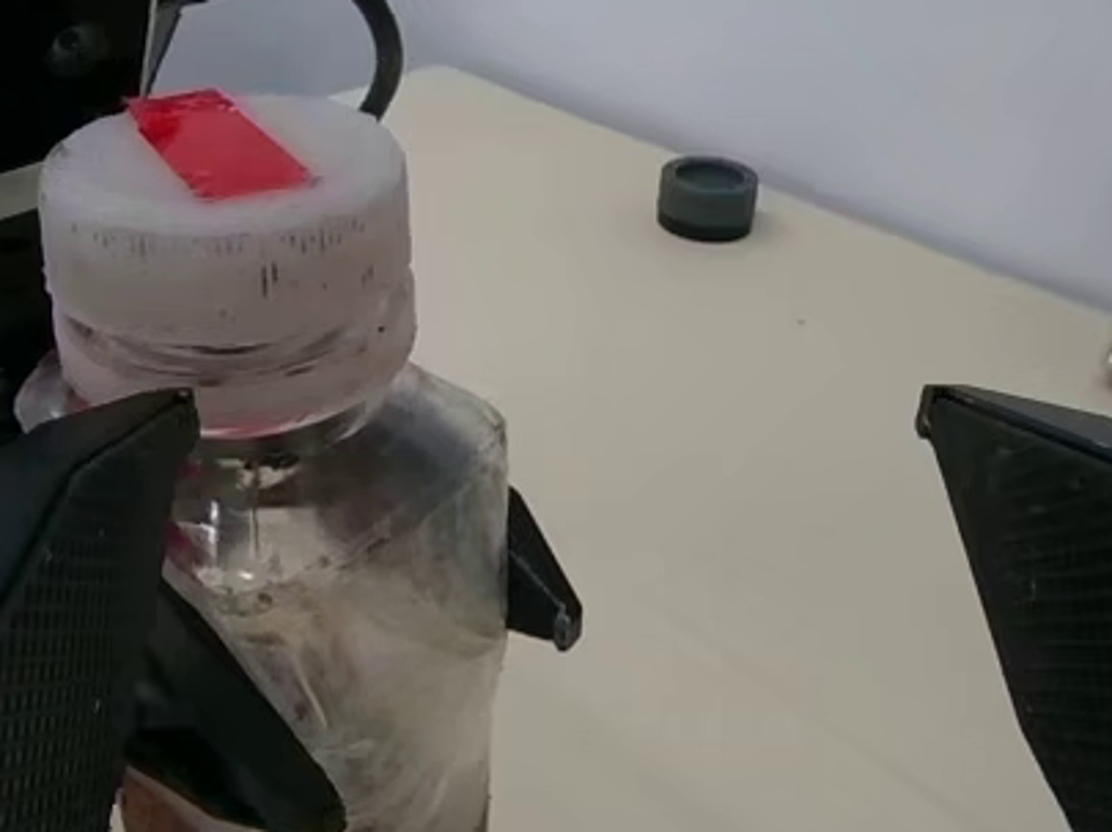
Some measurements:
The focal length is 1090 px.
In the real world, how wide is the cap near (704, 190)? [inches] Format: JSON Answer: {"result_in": 2.4}
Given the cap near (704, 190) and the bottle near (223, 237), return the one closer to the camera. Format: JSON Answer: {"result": "bottle"}
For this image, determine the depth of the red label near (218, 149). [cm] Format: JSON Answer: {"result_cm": 12.0}
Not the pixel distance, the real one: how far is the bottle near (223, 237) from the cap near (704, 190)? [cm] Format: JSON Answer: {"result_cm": 62.9}
